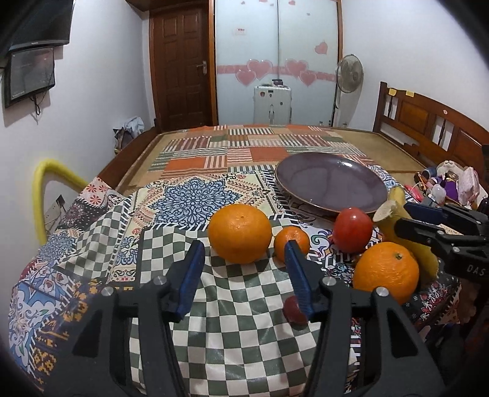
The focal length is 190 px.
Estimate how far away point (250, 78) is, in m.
1.789
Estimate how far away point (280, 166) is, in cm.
31.6
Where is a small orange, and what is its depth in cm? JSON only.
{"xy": [287, 233], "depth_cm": 17.8}
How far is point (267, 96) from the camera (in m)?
1.590
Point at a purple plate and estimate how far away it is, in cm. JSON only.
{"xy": [333, 183], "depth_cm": 29.4}
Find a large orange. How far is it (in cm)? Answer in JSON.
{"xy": [240, 231], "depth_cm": 16.4}
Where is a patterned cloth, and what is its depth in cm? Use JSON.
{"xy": [237, 345], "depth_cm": 11.4}
